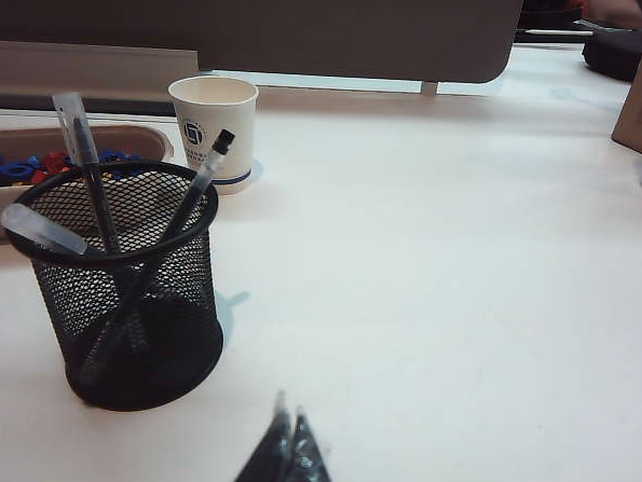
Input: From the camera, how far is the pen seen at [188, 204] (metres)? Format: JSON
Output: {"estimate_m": 0.240}
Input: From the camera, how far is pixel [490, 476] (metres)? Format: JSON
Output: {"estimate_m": 0.231}
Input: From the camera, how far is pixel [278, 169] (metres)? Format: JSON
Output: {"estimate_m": 0.485}
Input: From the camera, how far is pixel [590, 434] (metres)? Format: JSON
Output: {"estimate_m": 0.251}
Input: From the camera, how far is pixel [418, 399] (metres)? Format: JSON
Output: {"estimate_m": 0.265}
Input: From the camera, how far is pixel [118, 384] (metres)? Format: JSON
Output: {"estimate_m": 0.248}
